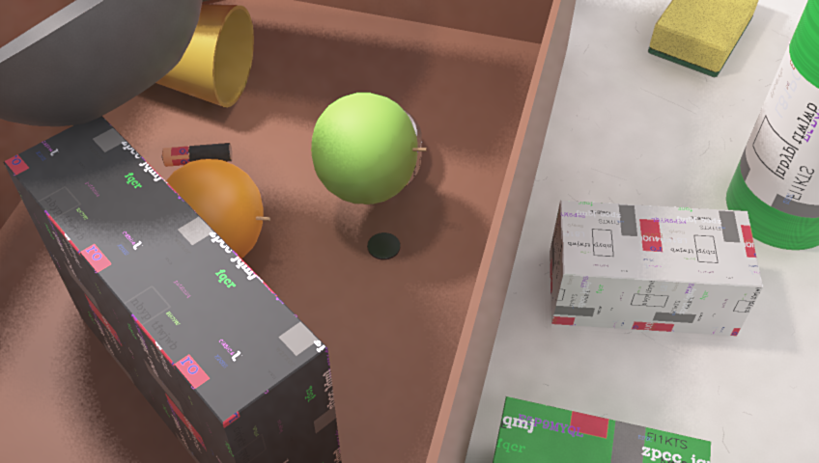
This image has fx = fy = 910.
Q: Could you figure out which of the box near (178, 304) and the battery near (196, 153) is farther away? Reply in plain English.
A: The battery.
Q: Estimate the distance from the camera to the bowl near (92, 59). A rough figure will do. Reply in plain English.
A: Looks like 49 centimeters.
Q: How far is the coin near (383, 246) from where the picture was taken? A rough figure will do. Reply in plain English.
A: Looks like 70 centimeters.
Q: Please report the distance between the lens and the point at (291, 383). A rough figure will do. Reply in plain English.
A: Around 45 centimeters.
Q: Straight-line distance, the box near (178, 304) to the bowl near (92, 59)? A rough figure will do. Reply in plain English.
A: I get 14 centimeters.
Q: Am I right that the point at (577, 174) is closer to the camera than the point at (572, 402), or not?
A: no
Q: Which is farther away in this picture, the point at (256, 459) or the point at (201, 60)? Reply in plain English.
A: The farther one is the point at (201, 60).
